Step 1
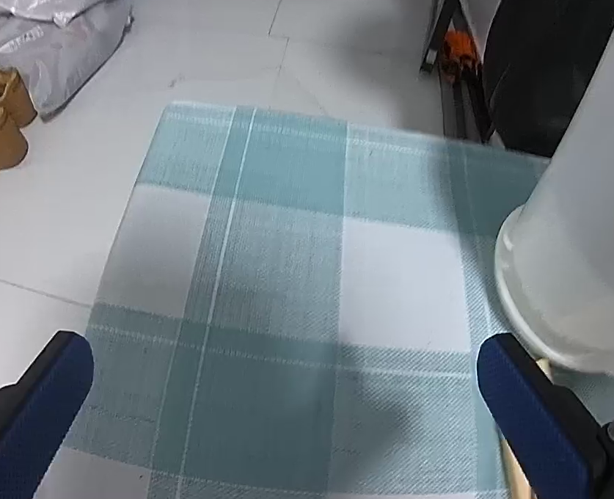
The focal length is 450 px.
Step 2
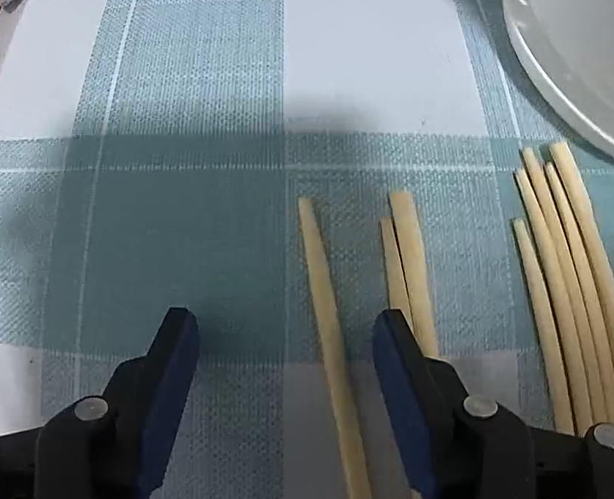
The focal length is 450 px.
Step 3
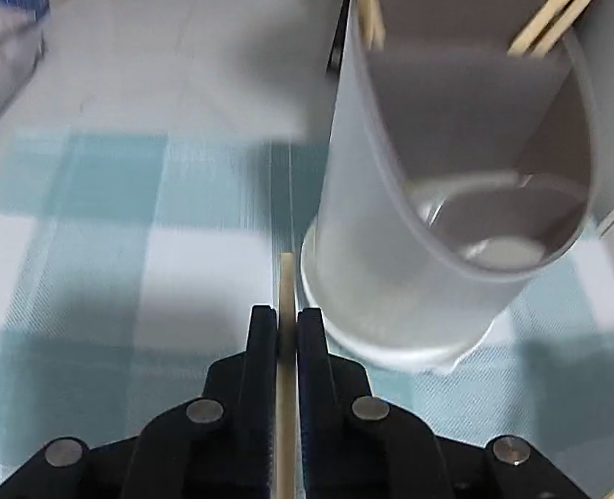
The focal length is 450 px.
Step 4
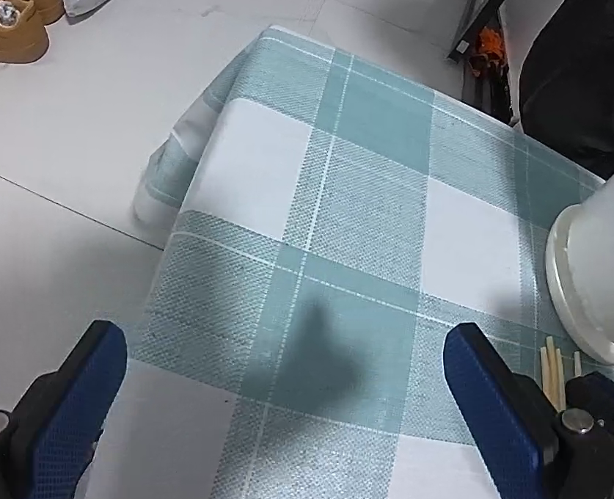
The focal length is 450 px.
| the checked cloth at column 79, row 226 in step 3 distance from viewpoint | 0.245 meters. |
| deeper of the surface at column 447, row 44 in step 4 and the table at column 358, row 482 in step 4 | The surface at column 447, row 44 in step 4. |
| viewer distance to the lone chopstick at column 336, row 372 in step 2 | 0.119 meters. |
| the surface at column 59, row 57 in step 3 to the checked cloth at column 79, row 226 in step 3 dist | 0.975 meters. |
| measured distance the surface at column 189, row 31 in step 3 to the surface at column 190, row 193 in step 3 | 1.007 meters. |
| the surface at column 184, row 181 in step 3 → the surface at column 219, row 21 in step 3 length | 1.057 meters. |
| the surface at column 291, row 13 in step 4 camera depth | 0.910 meters. |
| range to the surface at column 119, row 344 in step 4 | 0.106 meters. |
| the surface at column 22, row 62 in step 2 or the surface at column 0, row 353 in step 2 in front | The surface at column 0, row 353 in step 2. |
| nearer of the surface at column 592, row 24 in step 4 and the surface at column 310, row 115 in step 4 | The surface at column 310, row 115 in step 4. |
